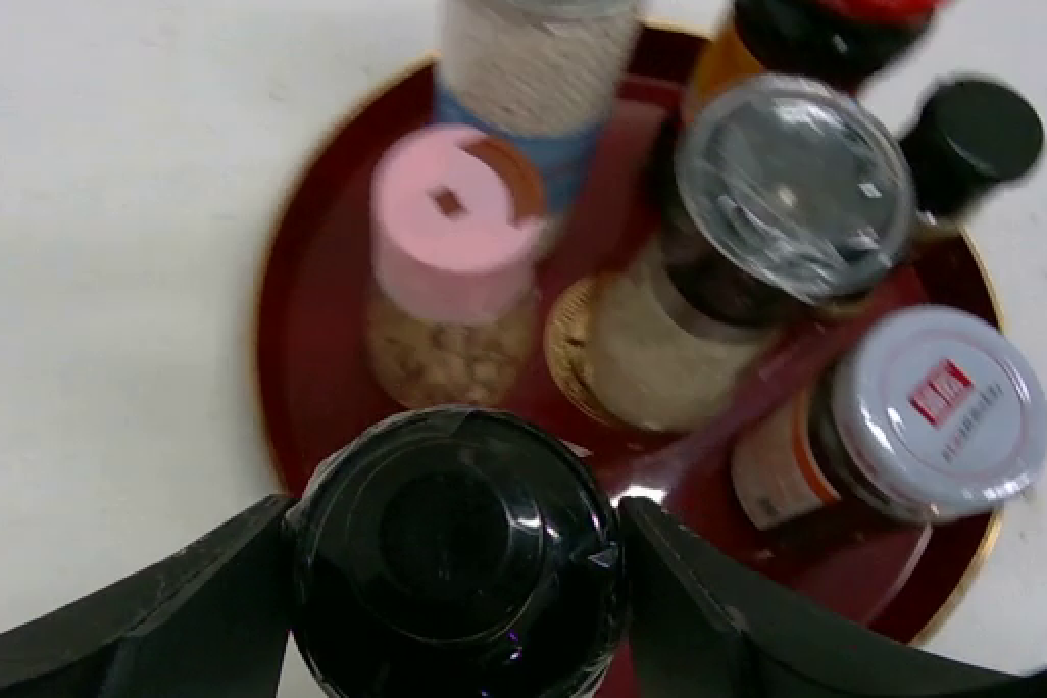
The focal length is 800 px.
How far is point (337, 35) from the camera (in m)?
0.366
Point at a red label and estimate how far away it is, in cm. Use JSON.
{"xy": [943, 386], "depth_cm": 22.9}
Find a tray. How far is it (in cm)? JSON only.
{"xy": [899, 580], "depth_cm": 30.8}
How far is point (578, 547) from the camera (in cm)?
12.4
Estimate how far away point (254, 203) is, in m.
0.337
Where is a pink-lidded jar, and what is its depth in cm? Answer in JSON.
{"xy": [460, 207], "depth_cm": 21.8}
